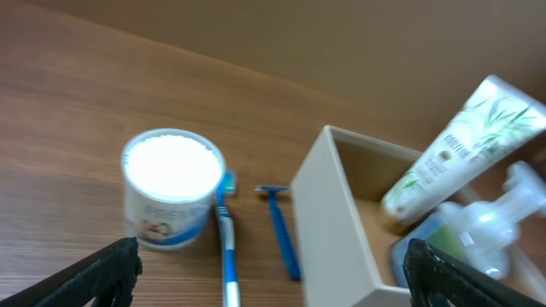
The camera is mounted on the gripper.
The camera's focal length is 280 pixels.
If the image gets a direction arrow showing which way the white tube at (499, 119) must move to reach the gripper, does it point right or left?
left
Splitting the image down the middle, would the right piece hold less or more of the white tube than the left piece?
more
